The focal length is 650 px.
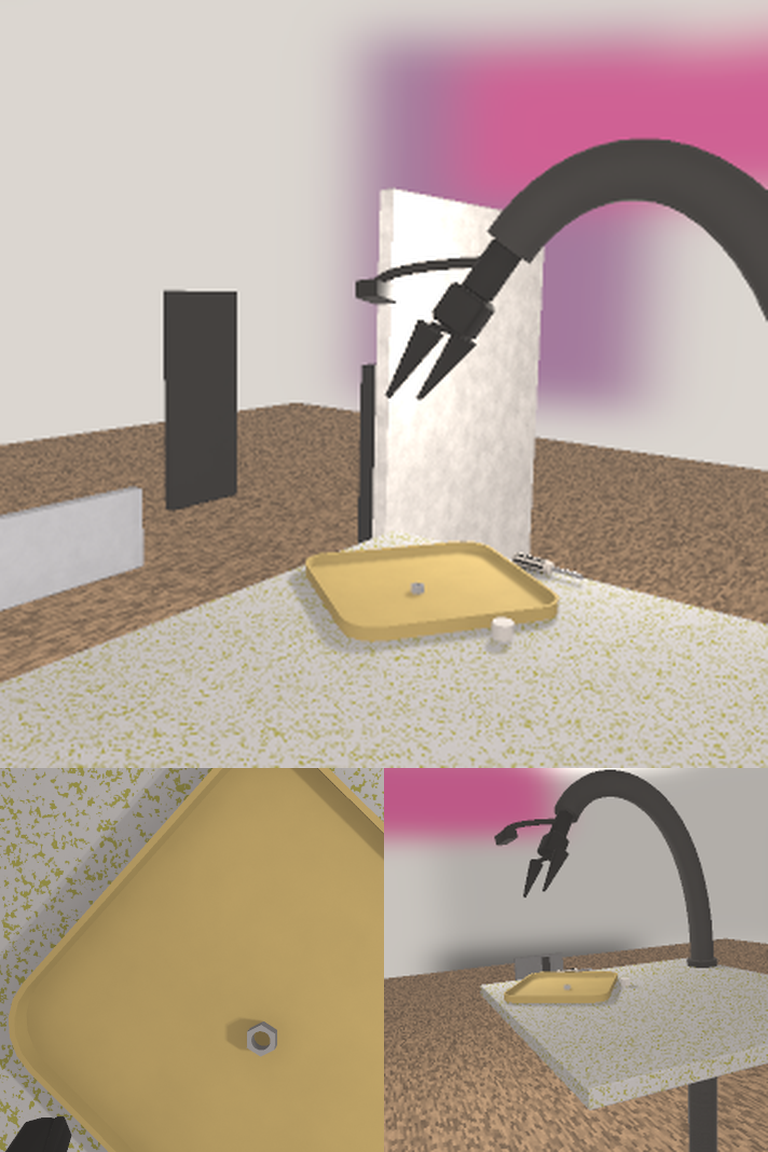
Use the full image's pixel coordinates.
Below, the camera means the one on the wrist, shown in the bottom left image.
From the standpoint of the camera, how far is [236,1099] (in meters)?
0.383

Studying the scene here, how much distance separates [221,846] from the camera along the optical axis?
36.3 centimetres

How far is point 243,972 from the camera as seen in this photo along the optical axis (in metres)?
0.370

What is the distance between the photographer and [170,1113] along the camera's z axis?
1.300 feet

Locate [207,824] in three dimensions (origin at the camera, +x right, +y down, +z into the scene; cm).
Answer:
(0.9, -7.5, 36.3)

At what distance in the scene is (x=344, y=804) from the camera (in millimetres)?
340

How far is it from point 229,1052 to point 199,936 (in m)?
0.069

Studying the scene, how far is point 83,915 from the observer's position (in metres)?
0.378

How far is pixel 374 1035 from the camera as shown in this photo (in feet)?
1.161

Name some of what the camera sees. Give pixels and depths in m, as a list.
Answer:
- tray [344, 993]: 0.355 m
- nut [258, 1048]: 0.369 m

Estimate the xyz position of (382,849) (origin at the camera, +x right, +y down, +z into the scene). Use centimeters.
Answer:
(10.2, -5.9, 33.8)

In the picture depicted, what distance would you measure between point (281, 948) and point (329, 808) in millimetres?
81

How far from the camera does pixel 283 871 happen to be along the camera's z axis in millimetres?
355
